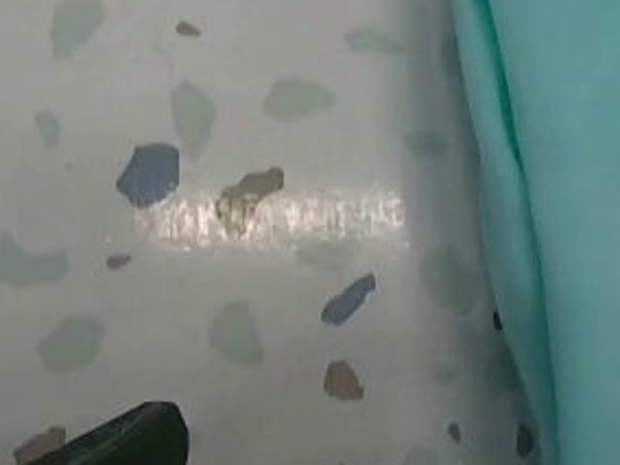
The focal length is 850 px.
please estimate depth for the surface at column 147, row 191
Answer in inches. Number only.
7.9

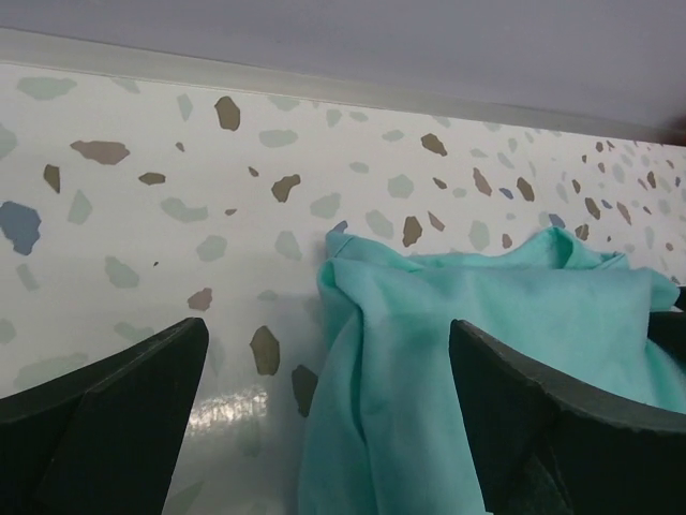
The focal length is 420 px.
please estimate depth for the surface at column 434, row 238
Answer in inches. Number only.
9.4

